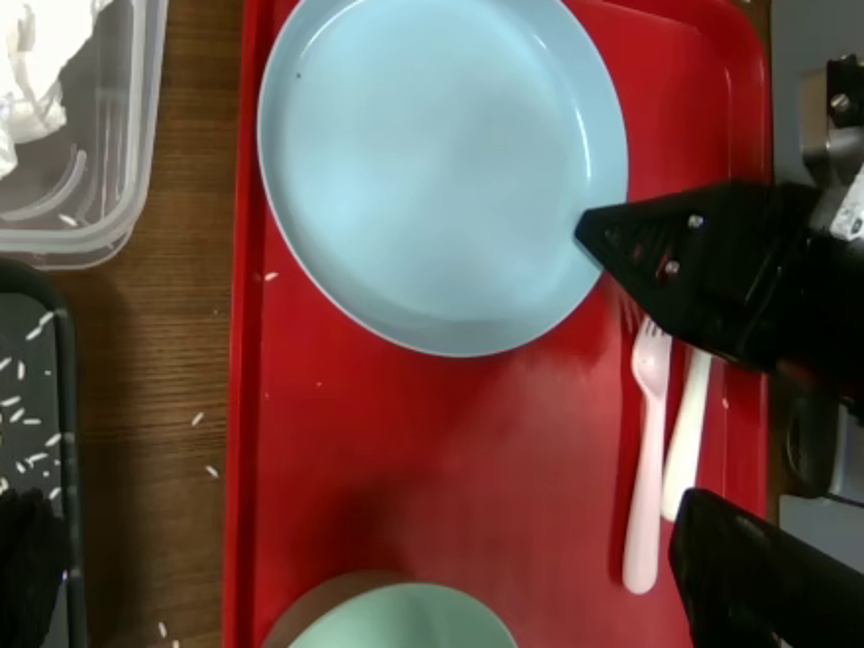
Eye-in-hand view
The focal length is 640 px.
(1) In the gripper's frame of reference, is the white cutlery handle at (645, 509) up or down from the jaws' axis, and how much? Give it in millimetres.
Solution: Down 173 millimetres
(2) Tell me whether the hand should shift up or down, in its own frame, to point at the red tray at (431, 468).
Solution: Down
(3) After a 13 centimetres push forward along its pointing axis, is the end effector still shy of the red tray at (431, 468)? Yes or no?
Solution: Yes
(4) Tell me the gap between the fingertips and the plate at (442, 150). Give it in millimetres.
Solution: 230 millimetres
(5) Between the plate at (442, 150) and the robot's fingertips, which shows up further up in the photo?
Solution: The plate at (442, 150)
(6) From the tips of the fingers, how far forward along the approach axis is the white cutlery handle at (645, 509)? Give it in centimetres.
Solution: 17.8 centimetres
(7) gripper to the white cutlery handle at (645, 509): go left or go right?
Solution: Right
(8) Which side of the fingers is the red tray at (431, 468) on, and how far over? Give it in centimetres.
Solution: Right 3.0 centimetres
